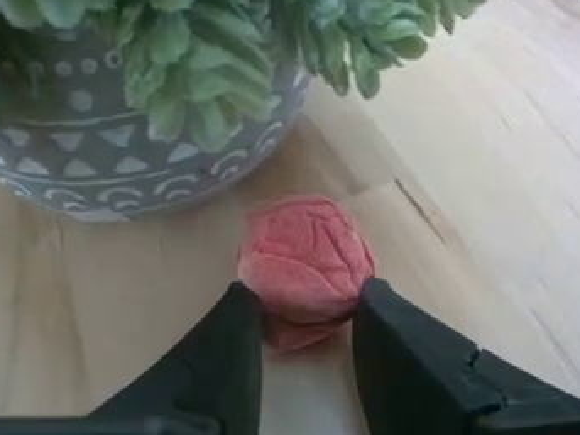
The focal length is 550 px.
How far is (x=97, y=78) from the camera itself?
0.284ft

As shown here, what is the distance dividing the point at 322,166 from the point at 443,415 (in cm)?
8.7

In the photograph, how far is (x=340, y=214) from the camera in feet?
0.371

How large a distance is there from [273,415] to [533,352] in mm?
53

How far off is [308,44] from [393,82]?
96 mm

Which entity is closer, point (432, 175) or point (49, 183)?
point (49, 183)

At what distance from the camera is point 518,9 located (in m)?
0.184

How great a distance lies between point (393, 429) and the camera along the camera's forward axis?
0.272ft

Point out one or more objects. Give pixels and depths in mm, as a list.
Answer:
- potted plant [51, 0]: 53 mm

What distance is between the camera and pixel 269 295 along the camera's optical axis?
101mm

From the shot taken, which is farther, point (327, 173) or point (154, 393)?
point (327, 173)

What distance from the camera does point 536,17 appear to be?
0.180m

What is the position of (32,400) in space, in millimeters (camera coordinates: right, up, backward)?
(-52, -37, -108)

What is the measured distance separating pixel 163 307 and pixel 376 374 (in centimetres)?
5.2

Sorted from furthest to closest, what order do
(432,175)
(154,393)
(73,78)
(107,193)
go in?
(432,175) > (107,193) > (73,78) > (154,393)

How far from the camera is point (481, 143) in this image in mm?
147

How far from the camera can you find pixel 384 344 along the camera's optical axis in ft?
0.278

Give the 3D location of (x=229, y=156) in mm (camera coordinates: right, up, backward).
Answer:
(-13, 12, -112)
